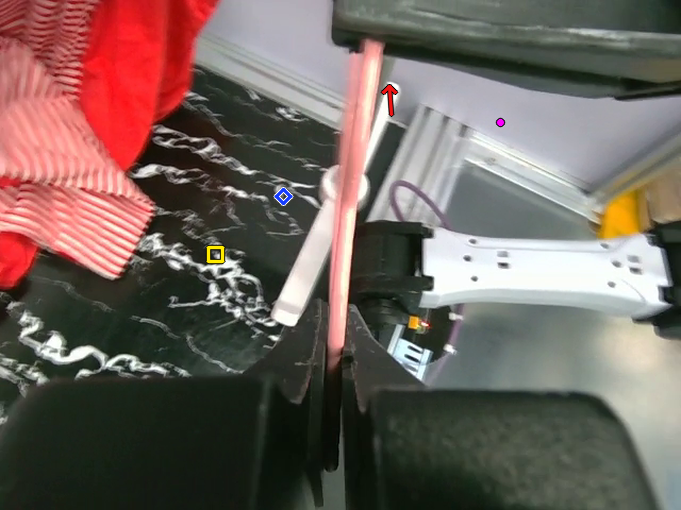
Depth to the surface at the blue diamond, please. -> Along the camera's viewing axis, the surface at the blue diamond is 20in out.
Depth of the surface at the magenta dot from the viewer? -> From the viewpoint of this photo, the surface at the magenta dot is 23in away.
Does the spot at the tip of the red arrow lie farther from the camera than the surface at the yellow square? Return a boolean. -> True
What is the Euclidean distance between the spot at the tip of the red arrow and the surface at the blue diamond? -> The estimated distance from the surface at the blue diamond to the spot at the tip of the red arrow is 9in.
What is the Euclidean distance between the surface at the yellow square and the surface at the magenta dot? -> Straight-line distance, the surface at the yellow square to the surface at the magenta dot: 17in.
